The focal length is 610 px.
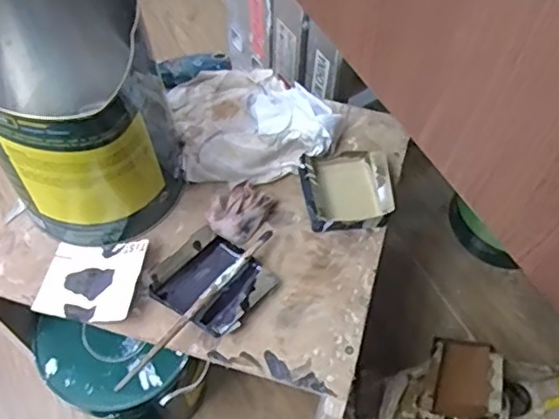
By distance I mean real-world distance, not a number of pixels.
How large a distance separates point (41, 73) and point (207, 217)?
0.21 m

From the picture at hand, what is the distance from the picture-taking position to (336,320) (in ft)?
1.78

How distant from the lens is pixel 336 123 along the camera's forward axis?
2.000 feet

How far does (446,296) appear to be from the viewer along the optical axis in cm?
88.8

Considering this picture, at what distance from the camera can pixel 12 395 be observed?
79.4 cm

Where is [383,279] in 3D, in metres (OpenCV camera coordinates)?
(0.149, 0.099, 0.882)

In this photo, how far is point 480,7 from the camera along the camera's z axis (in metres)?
0.23

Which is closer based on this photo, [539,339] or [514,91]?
[514,91]

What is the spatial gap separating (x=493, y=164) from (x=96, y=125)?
10.25 inches

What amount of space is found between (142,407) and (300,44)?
43.0 centimetres

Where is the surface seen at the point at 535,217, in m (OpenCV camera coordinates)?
(0.108, 0.003, 0.259)

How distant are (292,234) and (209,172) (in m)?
0.10

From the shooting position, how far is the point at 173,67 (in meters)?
0.64

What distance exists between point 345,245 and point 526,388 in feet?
1.36

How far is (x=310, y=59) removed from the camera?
692 millimetres

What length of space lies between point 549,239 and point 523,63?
7.8cm

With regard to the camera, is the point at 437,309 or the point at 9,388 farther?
the point at 437,309

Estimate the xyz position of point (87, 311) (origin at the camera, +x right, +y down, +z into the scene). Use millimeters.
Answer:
(-168, 89, 534)

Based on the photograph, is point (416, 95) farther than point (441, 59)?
Yes

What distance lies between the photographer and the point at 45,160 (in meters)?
0.44

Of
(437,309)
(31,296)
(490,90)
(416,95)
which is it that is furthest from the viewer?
(437,309)

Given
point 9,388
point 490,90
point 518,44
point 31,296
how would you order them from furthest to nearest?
point 9,388 → point 31,296 → point 490,90 → point 518,44

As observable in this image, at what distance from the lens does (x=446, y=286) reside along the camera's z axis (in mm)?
900
